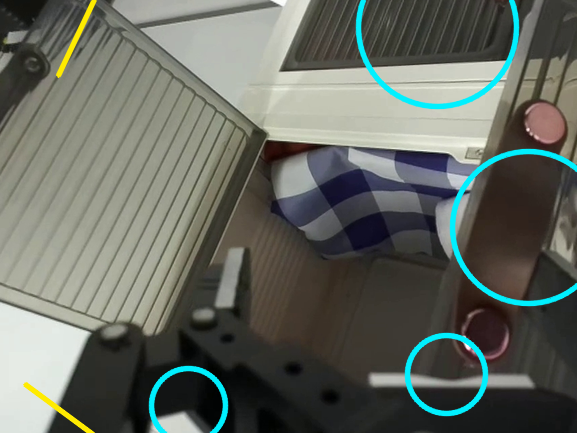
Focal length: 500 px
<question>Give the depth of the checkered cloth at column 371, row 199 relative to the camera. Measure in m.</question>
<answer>Somewhere near 0.482 meters.</answer>
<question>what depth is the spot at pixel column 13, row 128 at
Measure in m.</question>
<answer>It's 0.316 meters away.</answer>
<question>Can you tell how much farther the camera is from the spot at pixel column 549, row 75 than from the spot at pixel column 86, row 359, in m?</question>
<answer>Depth difference is 0.197 meters.</answer>
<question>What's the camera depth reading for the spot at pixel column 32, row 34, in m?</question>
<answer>I'd estimate 0.319 meters.</answer>
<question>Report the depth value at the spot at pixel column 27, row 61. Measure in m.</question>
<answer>Estimated at 0.318 meters.</answer>
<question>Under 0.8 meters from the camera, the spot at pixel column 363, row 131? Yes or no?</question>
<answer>Yes.</answer>
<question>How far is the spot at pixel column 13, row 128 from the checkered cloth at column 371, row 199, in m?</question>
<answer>The distance is about 0.307 meters.</answer>
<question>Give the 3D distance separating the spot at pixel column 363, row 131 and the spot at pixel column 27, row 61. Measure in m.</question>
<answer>Estimated: 0.231 meters.</answer>
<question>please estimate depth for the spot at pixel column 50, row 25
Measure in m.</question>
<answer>About 0.325 meters.</answer>
